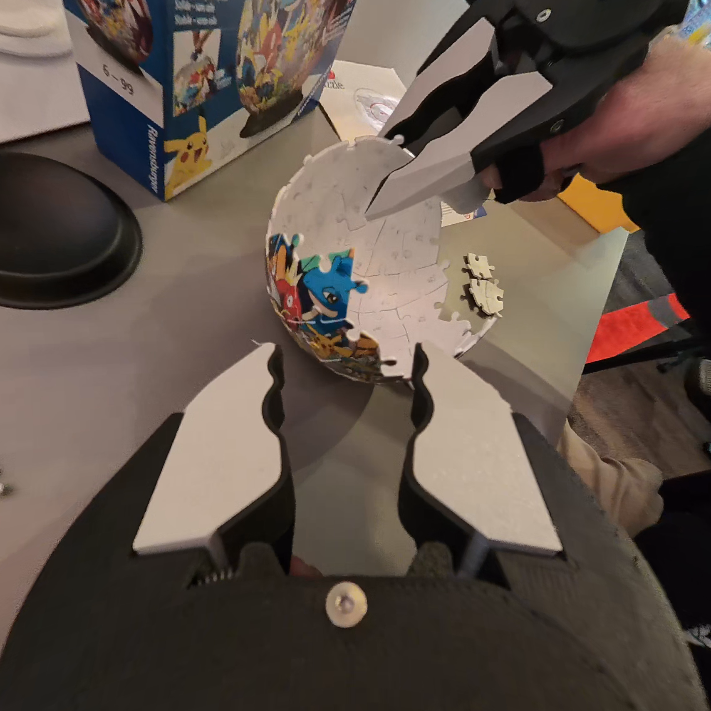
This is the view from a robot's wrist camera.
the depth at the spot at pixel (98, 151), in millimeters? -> Around 206 mm.
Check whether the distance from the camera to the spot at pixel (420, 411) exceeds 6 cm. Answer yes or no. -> Yes.
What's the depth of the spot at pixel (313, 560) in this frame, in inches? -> Somewhere near 6.8 in.
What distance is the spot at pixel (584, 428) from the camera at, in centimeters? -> It's roughly 154.8 cm from the lens.
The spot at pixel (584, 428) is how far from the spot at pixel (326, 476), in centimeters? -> Straight line: 174.6 cm.
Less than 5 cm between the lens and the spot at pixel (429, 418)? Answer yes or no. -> No.
